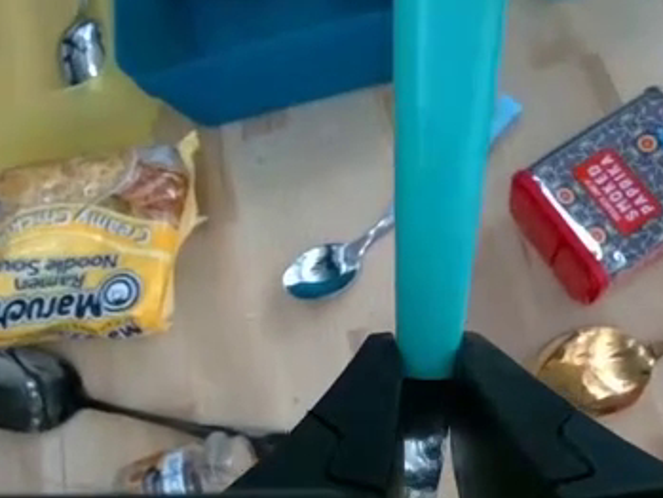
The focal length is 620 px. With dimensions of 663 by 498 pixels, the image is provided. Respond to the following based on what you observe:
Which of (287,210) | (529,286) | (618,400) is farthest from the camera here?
(287,210)

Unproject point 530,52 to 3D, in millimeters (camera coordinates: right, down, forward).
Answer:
(113, -111, 344)

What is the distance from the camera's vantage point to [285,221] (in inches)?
13.71

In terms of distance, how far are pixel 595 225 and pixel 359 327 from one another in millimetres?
126

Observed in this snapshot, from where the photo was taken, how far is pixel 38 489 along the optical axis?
33.4 centimetres

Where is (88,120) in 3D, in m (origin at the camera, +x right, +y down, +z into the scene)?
(-0.129, -0.068, 0.341)

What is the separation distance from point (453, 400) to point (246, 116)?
11.93 inches

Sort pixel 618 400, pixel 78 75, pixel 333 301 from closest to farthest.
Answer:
pixel 618 400 → pixel 333 301 → pixel 78 75

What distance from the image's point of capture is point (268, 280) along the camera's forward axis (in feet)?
1.11

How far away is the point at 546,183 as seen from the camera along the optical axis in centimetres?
27.0

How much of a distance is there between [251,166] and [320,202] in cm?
4.9

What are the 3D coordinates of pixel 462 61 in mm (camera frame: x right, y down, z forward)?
(14, -20, 66)

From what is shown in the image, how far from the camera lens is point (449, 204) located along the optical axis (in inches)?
3.13

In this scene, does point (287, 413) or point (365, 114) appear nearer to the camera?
point (287, 413)

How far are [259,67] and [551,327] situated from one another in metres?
0.20

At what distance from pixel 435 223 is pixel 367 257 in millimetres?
247

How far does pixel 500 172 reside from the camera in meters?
0.33

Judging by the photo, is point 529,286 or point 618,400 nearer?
point 618,400

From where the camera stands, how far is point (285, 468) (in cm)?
6.3

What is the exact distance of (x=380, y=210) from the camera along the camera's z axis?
0.34 metres

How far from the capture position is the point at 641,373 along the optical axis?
264mm

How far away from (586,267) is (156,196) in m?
0.21

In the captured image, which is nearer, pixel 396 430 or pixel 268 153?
pixel 396 430
